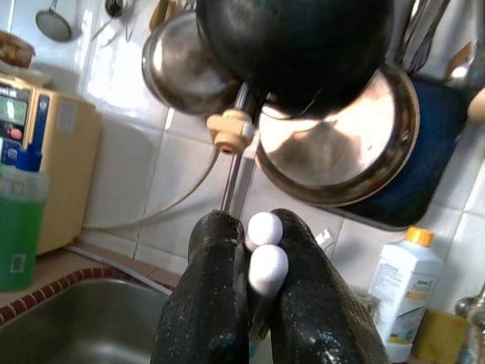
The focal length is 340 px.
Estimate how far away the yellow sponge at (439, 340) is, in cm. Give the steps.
Physical size ≈ 9.0 cm
Opposite edges: (432, 362), (448, 314)
Apparent size = √((448 - 432)² + (362 - 314)²) = 51 px
Distance from the camera = focal length × physical size / apparent size = 340 × 9.0 / 51 = 60.0 cm
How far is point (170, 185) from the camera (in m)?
0.688
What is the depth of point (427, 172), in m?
0.558
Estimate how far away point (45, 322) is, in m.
0.511
